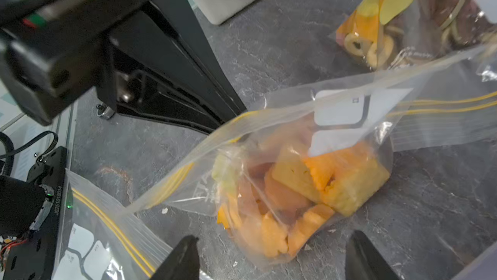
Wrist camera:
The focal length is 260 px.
jaw tip to the ziploc bag near (111, 252) distance: 0.16m.
